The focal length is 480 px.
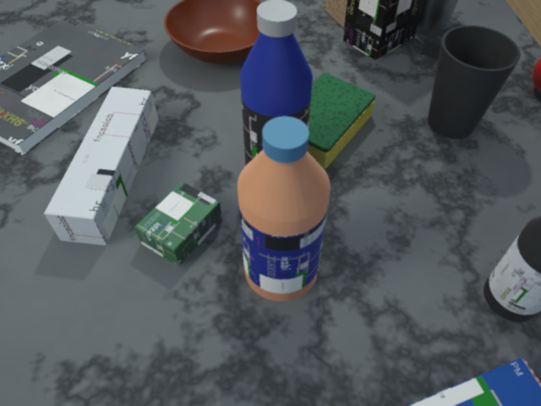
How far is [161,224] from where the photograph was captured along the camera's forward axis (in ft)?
1.44

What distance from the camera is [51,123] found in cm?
54.6

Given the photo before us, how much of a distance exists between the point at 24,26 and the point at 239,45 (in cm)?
30.1

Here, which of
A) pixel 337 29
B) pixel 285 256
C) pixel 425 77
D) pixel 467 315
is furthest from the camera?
pixel 337 29

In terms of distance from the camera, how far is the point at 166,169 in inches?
20.38

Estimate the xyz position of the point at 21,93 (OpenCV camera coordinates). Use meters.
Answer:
(-0.286, -0.126, 0.567)

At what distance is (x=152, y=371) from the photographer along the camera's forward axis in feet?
1.26

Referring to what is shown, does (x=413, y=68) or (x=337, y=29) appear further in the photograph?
(x=337, y=29)

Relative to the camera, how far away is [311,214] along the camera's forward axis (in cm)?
33.1

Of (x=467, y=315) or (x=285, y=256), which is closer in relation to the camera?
(x=285, y=256)

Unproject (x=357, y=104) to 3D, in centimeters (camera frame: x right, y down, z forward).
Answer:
(9.9, -11.1, 53.6)

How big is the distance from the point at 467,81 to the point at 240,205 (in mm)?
284

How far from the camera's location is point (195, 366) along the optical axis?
0.39 metres

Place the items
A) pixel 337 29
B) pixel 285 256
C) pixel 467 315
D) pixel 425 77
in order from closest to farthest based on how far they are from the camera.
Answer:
1. pixel 285 256
2. pixel 467 315
3. pixel 425 77
4. pixel 337 29

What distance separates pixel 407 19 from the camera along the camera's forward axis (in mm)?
628

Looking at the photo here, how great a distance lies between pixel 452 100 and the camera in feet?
1.65

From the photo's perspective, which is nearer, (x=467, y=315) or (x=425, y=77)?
(x=467, y=315)

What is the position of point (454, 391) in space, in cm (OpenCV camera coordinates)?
(13.8, 14.1, 35.2)

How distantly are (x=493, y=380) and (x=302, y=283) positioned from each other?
0.17 meters

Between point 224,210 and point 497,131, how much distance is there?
1.105 ft

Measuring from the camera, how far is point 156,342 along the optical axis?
40.0 centimetres

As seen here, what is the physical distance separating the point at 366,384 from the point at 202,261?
0.18 metres

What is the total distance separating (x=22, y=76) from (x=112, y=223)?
10.01 inches
